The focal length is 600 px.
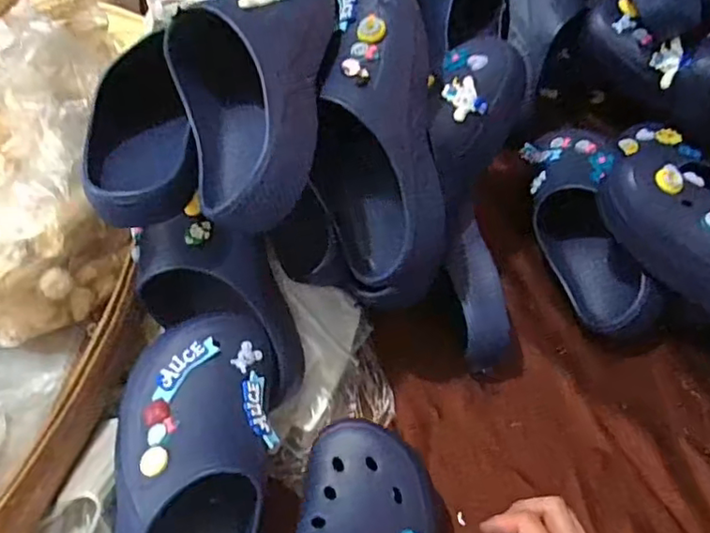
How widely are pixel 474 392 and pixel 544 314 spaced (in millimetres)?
127

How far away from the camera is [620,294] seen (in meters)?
0.60

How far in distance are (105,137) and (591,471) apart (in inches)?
20.29

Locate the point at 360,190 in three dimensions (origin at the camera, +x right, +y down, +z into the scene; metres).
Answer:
(0.005, -0.067, 0.527)

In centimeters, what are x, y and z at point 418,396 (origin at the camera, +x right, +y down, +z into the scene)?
(6.2, 12.6, 58.4)

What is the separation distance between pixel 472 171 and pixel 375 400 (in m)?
0.24

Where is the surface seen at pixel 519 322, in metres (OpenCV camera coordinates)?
(0.177, 0.060, 0.645)

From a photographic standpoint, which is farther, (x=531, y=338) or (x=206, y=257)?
(x=531, y=338)

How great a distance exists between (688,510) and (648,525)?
3.9 cm

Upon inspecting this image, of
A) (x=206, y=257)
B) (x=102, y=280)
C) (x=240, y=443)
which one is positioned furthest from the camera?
(x=102, y=280)

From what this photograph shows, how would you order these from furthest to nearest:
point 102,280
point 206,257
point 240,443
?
1. point 102,280
2. point 206,257
3. point 240,443

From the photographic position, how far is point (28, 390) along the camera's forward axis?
0.59 meters

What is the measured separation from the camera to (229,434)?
459mm

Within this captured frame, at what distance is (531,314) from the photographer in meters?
0.65

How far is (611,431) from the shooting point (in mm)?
552

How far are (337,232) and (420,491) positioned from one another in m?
0.23

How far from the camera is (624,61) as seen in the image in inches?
28.11

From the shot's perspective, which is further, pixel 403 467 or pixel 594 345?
pixel 594 345

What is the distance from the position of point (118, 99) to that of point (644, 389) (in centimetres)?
56.2

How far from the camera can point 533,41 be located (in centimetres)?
74.0

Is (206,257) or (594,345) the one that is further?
(594,345)

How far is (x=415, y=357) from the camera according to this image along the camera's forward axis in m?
0.60

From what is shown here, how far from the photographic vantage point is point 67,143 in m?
0.57
